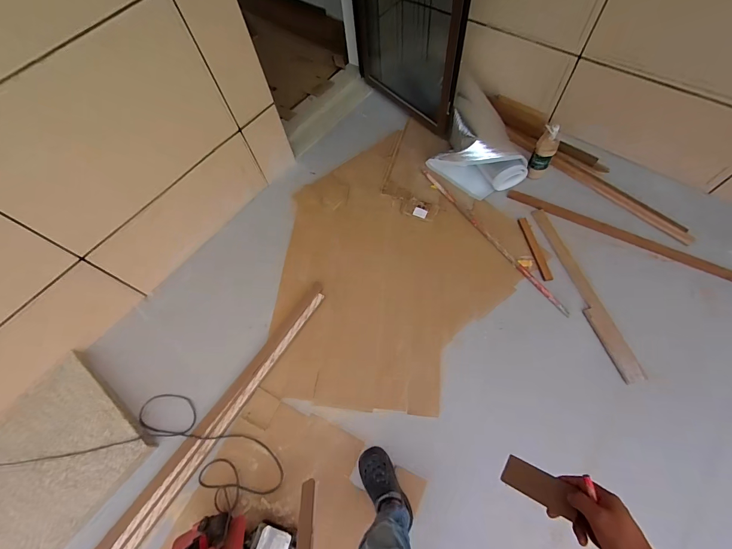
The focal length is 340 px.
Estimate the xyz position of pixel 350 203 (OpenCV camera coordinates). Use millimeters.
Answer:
(-87, -391, 1838)

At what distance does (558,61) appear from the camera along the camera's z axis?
1.642 m

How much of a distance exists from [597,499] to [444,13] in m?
2.129

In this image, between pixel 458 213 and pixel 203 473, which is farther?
pixel 458 213

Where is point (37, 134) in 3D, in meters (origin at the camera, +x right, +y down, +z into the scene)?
(-1.085, -0.463, 1.109)

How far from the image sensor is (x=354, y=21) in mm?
1845

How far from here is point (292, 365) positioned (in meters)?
1.490

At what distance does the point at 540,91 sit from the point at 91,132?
205.8cm

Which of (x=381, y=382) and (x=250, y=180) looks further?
(x=250, y=180)

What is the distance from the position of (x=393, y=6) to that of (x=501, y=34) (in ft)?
2.018

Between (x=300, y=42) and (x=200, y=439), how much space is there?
7.829ft

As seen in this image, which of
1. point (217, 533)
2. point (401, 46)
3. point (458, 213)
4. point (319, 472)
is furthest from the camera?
point (401, 46)

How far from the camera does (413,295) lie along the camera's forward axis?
1.537 m

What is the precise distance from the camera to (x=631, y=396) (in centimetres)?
133.6

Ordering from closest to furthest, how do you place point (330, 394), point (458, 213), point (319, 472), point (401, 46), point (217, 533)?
point (217, 533), point (319, 472), point (330, 394), point (458, 213), point (401, 46)

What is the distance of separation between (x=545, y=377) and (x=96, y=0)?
2213mm

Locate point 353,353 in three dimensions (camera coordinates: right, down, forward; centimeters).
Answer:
(-5.7, 35.3, 149.9)

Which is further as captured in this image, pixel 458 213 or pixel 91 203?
pixel 458 213

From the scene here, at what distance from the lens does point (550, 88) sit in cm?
173.0

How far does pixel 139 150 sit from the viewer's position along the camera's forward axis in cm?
140.2

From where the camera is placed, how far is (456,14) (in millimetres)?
1363

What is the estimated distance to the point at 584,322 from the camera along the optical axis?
1430 mm

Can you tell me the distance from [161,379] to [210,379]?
22.5 centimetres
